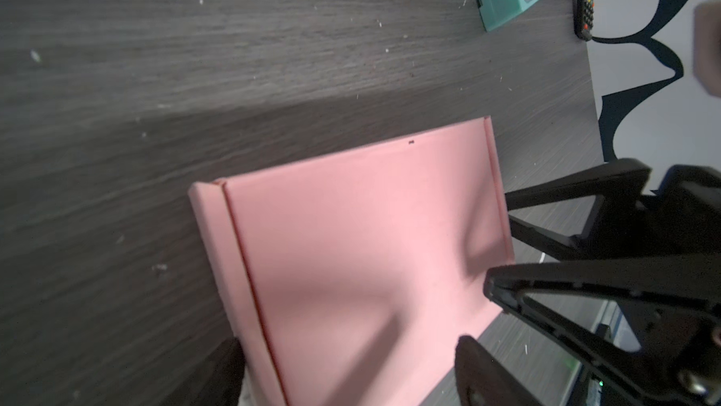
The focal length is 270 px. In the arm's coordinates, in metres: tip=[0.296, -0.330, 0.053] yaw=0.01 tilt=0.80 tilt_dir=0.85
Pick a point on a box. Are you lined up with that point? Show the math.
Box: at (359, 241)
Spot straight below the gripper: (344, 355)
Offset right in the picture ≈ 0.005 m
Offset up in the picture ≈ 0.037 m
Picture right, in the arm's axes = (cos(yaw), sin(yaw)) = (cos(0.01), sin(0.01)) = (1.000, 0.010)
Picture up, in the arm's axes = (-sin(yaw), cos(yaw)) = (-0.010, 1.000)
Move = offset right × picture right + offset up × picture up = 0.005 × (1.000, 0.010) + 0.037 × (-0.010, 1.000) = (0.005, 0.037) m
Goal = tip + move = (0.296, -0.330) + (0.005, 0.037) = (0.301, -0.293) m
Length of the move = √(0.005² + 0.037²) = 0.037 m
Lined up (within 0.02 m)? 0.037 ≥ 0.02, so no
